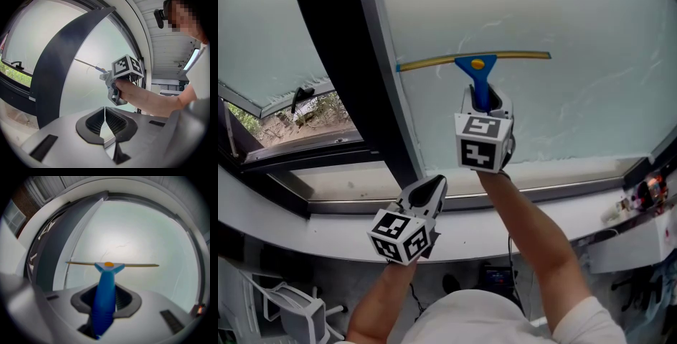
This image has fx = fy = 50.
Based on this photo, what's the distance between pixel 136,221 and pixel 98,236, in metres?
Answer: Around 0.246 m
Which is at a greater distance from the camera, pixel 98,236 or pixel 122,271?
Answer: Pixel 98,236
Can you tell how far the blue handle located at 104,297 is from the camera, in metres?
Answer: Around 0.066 m
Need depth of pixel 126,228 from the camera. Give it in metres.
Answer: Around 0.209 m
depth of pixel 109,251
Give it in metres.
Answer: Around 0.182 m
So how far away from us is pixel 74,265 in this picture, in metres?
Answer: Around 0.181 m
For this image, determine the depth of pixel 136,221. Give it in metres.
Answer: Around 0.224 m
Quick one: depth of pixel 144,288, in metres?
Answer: Around 0.126 m
